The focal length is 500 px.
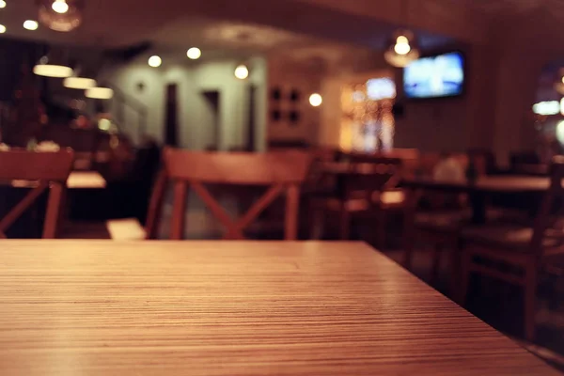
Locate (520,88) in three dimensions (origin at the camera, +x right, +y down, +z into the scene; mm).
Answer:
(3589, -1494, 7512)

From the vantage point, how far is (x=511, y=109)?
7527 mm

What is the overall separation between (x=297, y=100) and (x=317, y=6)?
19.5ft

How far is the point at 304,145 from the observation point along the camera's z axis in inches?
431

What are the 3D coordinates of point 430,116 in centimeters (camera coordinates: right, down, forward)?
(246, -119, 824)

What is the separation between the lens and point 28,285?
0.73m

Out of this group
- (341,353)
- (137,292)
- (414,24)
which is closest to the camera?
(341,353)

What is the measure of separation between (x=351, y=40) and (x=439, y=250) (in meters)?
5.37

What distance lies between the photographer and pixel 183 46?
967 centimetres

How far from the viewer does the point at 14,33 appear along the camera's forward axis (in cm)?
261

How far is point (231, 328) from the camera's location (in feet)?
1.91

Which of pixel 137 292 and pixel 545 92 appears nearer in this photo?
pixel 137 292

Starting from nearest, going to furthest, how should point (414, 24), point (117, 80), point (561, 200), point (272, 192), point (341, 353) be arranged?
point (341, 353)
point (272, 192)
point (561, 200)
point (414, 24)
point (117, 80)

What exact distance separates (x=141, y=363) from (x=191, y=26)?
814cm

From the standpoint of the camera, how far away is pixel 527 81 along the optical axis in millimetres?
7480

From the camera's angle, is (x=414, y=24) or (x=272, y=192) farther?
(x=414, y=24)

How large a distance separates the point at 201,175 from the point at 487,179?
9.31ft

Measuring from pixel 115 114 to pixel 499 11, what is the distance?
27.1 feet

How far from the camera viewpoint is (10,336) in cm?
53

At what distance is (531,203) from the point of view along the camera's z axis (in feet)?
12.6

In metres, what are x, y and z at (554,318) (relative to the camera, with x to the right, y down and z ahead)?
(1.60, 0.76, 2.93)

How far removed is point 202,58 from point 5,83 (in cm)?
889

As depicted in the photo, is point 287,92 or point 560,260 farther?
point 287,92
